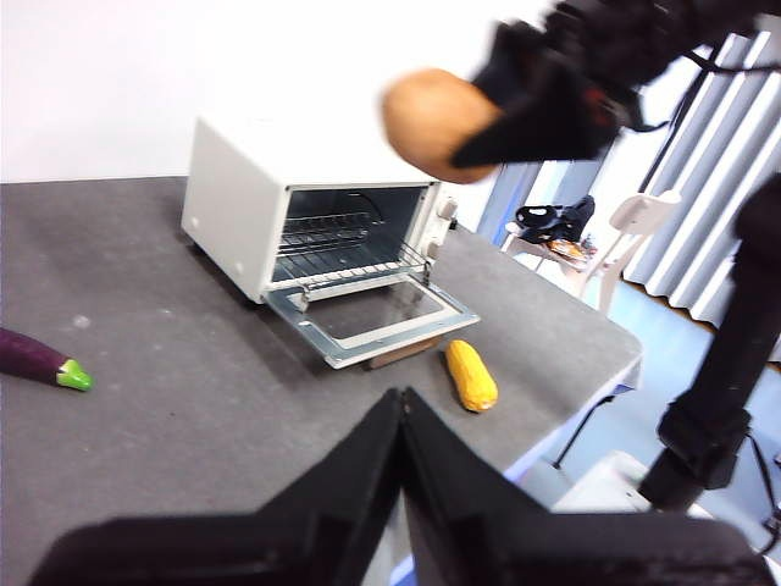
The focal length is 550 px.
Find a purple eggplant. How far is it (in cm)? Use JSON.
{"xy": [28, 359], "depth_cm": 52.5}
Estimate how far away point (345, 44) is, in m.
1.108
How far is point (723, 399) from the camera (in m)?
0.578
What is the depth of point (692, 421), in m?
0.604
